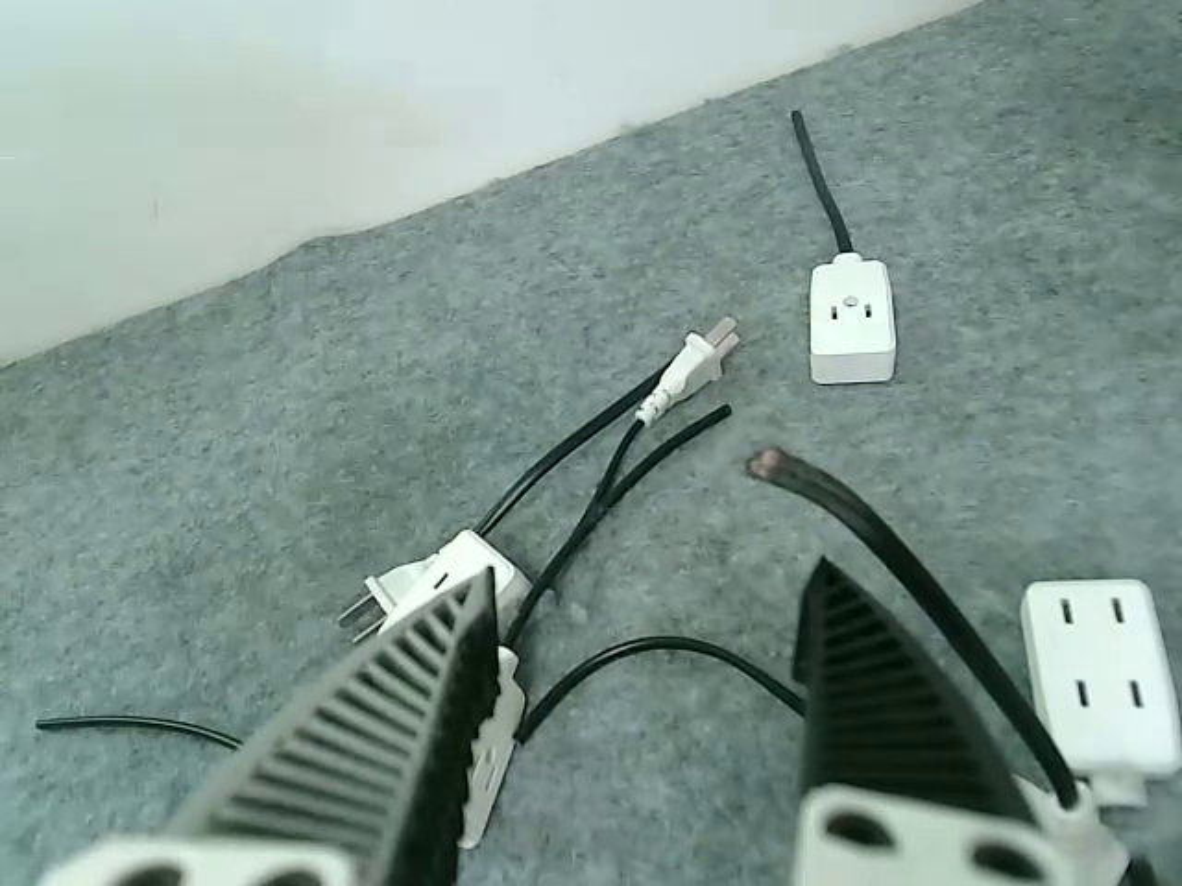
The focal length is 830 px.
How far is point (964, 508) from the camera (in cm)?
27.4
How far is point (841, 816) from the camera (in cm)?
7.6
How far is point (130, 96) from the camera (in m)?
0.392
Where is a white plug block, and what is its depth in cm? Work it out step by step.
Location: (852, 309)
Endpoints: (811, 318), (894, 318)
Span in pixels = 894 - 811 = 83 px
Real span ≈ 2.9 cm
Distance = focal length × real span / span in pixels = 830 × 2.9 / 83 = 29.0 cm
